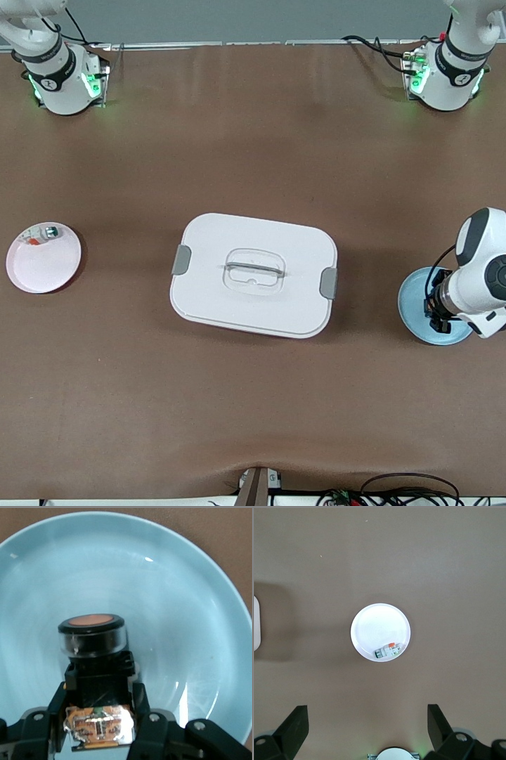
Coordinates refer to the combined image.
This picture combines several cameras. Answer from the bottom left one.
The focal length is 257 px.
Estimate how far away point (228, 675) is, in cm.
15.2
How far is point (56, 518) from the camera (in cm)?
13.8
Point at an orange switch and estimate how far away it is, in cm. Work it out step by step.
Pixel: (94, 646)
Endpoints: (94, 613), (103, 747)
Size in the image = √((103 - 94)² + (747 - 613)²) = 134 px
True size ≈ 7.2 cm
Distance from the camera = focal length · true size / size in the image = 257 · 7.2 / 134 = 13.8 cm
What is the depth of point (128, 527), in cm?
14.1
